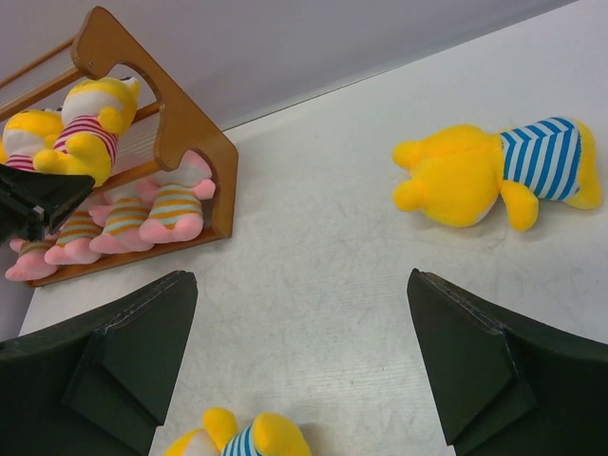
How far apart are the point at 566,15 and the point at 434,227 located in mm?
360

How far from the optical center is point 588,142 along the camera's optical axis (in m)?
0.350

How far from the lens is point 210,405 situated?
48.5 cm

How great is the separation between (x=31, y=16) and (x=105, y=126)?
0.232 m

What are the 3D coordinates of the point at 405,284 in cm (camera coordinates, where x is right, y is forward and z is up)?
(12.2, 44.3, -6.8)

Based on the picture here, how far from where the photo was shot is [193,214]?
1.848 feet

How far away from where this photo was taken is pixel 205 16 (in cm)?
56.8

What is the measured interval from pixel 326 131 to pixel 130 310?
55.5 centimetres

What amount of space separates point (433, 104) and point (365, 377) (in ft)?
1.280

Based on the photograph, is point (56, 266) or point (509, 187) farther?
point (56, 266)

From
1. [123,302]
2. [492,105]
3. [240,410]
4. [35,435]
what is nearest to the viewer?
[35,435]

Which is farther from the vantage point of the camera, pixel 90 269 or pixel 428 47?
pixel 90 269

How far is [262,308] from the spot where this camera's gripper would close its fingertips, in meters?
0.382

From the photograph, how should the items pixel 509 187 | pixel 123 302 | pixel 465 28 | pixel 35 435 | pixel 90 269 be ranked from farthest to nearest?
1. pixel 90 269
2. pixel 465 28
3. pixel 509 187
4. pixel 123 302
5. pixel 35 435

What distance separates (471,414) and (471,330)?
0.073 ft

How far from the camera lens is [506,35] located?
54.2cm

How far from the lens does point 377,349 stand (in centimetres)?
42.3

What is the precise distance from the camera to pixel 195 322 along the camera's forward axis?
1.830ft

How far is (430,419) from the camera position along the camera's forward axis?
1.214 feet

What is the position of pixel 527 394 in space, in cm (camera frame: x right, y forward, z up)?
(4.4, 7.3, -3.3)

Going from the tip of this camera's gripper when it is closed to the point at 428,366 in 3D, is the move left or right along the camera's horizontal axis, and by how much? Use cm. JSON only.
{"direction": "right", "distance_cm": 4.7}

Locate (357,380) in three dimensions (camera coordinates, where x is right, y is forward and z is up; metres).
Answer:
(0.062, 0.418, -0.172)

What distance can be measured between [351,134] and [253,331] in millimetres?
331

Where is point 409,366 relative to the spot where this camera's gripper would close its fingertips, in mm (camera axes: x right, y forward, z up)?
(119, 251, -131)

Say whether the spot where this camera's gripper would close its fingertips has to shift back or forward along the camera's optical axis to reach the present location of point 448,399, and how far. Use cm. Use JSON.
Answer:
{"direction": "back", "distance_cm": 3.8}

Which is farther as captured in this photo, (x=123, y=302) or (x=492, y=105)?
(x=492, y=105)

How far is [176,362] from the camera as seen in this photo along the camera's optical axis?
0.423 ft
